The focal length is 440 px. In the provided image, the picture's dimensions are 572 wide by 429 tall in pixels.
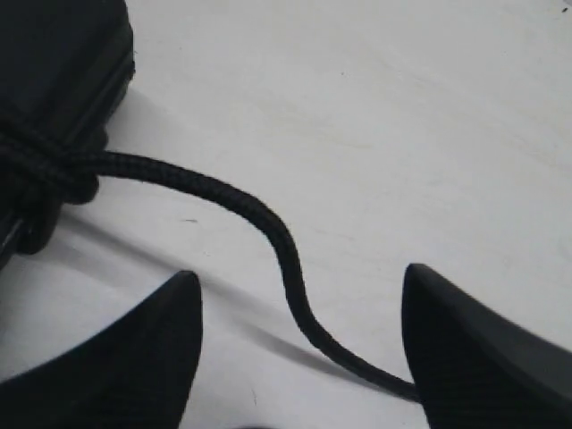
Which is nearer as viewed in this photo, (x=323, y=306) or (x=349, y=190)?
(x=323, y=306)

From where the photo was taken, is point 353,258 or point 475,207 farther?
point 475,207

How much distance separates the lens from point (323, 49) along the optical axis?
0.847ft

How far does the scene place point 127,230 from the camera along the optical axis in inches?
7.27

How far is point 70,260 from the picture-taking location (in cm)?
17.4

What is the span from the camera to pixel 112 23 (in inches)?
5.70

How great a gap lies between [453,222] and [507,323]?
16.9cm

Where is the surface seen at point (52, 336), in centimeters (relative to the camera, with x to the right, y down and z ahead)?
(-8.5, 5.1, 16.3)

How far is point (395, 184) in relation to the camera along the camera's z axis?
24.1cm

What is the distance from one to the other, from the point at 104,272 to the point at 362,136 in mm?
149

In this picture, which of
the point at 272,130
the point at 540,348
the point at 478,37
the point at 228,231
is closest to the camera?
the point at 540,348

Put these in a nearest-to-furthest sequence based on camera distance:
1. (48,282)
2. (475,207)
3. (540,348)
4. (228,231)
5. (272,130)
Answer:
(540,348), (48,282), (228,231), (272,130), (475,207)

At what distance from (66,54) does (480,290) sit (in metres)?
0.22

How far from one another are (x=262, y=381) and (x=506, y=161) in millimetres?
200

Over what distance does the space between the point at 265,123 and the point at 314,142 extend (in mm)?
27

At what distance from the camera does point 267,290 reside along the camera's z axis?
0.644ft

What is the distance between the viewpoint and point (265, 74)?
238 mm

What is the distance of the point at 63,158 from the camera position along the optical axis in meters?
0.11

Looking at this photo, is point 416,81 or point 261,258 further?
point 416,81

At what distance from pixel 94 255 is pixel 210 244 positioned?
0.05m

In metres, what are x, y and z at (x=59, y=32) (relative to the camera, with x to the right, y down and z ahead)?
(-0.068, -0.050, 0.134)

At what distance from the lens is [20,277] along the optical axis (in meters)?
0.17

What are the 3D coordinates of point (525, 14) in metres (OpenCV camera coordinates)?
(0.184, -0.141, 0.341)
